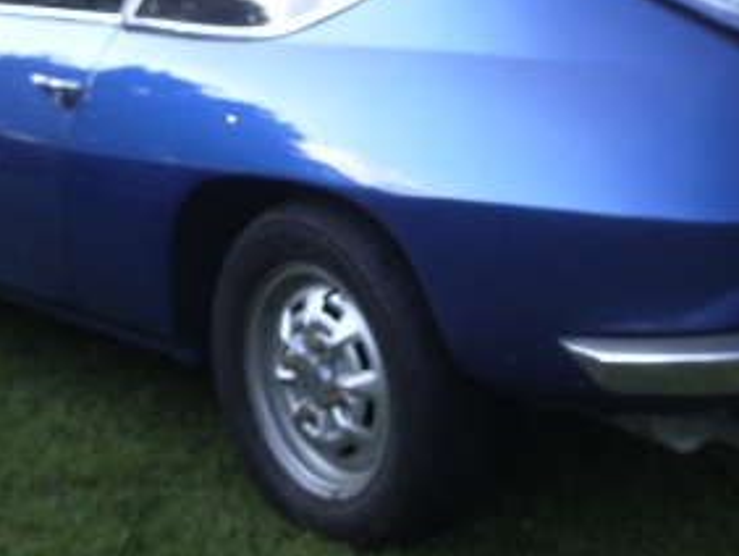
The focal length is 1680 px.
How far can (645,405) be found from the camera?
2.90 m

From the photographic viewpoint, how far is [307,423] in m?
3.47

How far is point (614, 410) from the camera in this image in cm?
296

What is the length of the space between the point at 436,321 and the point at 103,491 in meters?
1.08

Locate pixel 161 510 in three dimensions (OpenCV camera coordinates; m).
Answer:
(-0.45, 0.50, 3.70)

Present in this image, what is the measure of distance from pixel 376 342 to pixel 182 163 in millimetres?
614

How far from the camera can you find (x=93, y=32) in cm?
389

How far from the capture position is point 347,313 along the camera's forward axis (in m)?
3.31

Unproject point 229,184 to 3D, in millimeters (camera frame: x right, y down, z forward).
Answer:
(-289, -192, 3484)

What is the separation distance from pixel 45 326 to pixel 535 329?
2509 mm

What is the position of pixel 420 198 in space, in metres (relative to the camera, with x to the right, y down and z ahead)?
(0.09, -0.14, 3.01)

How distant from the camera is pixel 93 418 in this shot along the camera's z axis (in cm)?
426

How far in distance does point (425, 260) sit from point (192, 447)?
3.98ft

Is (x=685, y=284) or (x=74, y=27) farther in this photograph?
(x=74, y=27)

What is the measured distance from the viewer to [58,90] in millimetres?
3885

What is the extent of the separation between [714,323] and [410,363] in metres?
0.62

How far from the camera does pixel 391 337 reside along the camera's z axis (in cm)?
315

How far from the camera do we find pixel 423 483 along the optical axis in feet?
10.5

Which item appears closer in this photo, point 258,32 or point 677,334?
point 677,334

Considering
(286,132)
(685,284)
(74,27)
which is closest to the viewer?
(685,284)

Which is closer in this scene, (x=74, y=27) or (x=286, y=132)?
(x=286, y=132)

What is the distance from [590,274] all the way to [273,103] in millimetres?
822

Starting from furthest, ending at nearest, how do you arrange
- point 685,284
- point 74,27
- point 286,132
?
point 74,27 → point 286,132 → point 685,284
